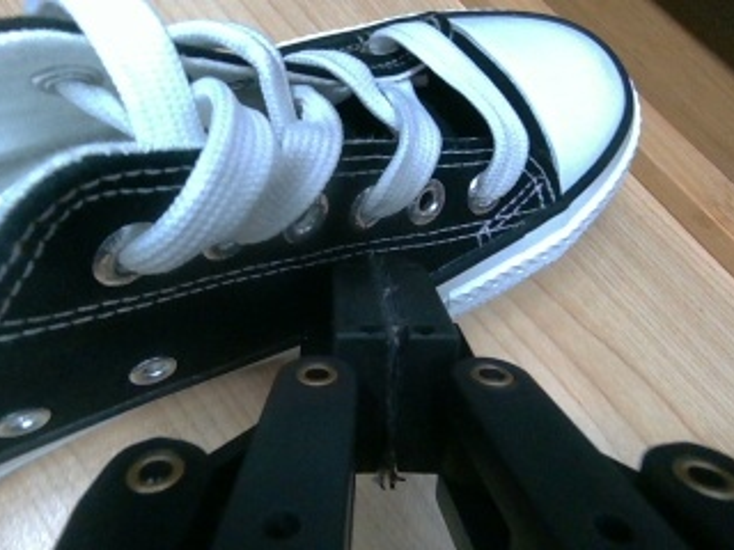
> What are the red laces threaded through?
The laces are white, threaded through metal eyelets
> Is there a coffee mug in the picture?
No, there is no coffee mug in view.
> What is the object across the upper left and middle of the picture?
A canvas sneaker
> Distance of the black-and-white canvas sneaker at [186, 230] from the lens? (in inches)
Approximately 2.6 inches
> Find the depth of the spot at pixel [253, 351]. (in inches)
Approximately 3.8 inches
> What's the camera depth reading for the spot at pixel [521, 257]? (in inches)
Approximately 4.7 inches
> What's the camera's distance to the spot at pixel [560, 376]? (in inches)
Approximately 6.0 inches
